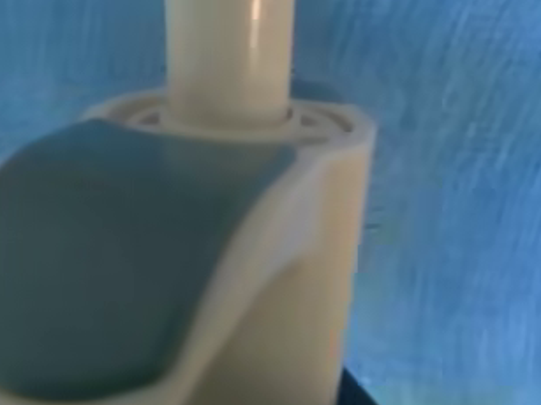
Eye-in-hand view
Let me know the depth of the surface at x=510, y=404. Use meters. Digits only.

0.186

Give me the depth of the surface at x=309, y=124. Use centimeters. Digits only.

14.9

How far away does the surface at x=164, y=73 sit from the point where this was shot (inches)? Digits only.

6.0

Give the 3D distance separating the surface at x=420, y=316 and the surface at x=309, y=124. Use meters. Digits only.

0.069

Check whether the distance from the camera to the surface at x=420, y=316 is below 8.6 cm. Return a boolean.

false

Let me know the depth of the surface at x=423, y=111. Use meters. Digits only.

0.149

